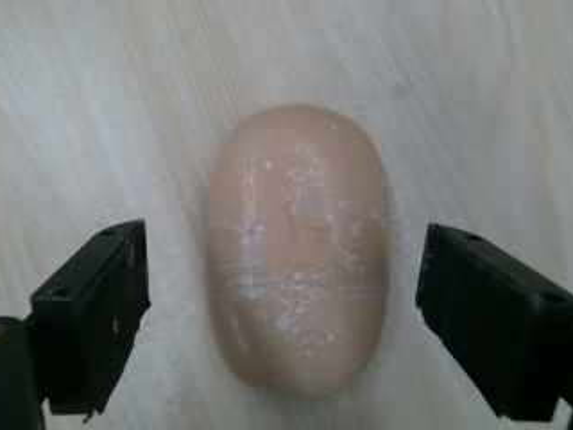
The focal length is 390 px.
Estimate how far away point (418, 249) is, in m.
0.14
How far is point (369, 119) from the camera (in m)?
0.14
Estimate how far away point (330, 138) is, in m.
0.12
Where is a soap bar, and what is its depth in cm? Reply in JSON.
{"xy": [296, 210], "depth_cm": 11.6}
